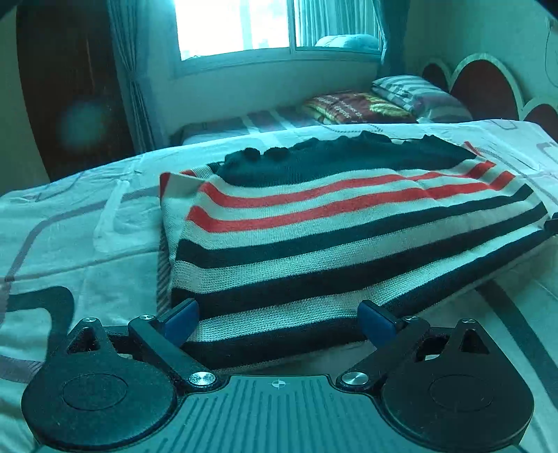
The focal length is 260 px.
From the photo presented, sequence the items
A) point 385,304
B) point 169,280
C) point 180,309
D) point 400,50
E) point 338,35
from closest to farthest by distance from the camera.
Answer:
point 180,309, point 385,304, point 169,280, point 400,50, point 338,35

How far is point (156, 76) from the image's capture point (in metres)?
1.329

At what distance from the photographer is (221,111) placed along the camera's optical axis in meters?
1.635

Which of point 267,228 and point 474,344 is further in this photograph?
point 267,228

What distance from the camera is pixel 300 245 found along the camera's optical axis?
18.0 centimetres

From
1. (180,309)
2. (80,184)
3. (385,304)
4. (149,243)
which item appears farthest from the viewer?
(80,184)

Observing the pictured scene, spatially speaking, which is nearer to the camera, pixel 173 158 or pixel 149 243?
pixel 149 243

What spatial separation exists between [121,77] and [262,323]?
186.7cm

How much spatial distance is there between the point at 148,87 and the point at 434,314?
181.0 cm

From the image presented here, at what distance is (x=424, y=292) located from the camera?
15.0 centimetres

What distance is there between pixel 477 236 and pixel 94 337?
272 millimetres

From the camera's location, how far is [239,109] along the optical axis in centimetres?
166.1

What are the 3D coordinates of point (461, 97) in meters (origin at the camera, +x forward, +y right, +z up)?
(1.391, 1.395, 1.108)

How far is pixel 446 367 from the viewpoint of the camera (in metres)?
0.059

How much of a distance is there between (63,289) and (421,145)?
49.3 centimetres

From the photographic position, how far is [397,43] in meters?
1.498

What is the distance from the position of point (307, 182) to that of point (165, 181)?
151 millimetres

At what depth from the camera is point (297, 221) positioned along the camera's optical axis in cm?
20.5

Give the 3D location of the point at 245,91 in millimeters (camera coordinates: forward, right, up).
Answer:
(1597, -235, 1060)

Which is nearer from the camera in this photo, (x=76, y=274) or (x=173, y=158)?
(x=76, y=274)

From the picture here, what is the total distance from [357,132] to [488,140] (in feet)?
1.224

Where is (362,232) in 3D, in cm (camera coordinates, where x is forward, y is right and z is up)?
(18.5, 6.2, 0.7)

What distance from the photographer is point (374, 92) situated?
5.247ft
